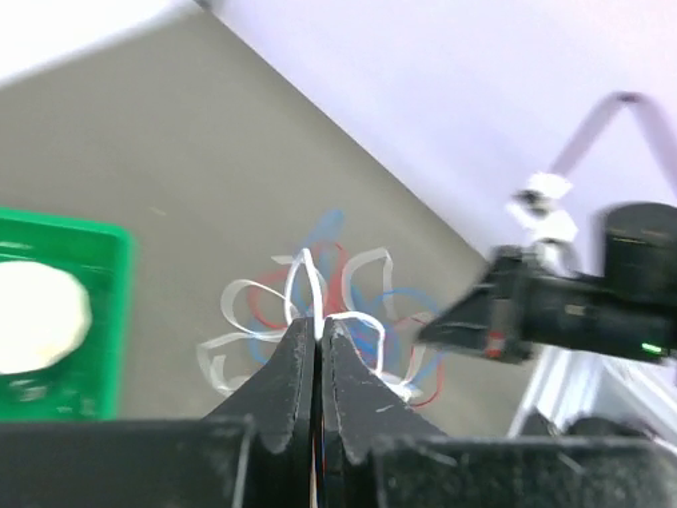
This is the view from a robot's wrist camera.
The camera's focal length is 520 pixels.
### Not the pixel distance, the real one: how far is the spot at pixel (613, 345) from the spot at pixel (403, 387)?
about 9.8 inches

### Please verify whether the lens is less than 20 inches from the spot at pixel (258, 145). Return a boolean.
false

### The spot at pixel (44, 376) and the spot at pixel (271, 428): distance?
about 17.4 inches

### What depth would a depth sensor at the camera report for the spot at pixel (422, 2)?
about 26.1 inches

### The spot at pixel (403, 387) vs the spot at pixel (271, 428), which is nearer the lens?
the spot at pixel (271, 428)

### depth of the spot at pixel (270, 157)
about 27.2 inches

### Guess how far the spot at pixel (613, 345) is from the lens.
about 16.1 inches

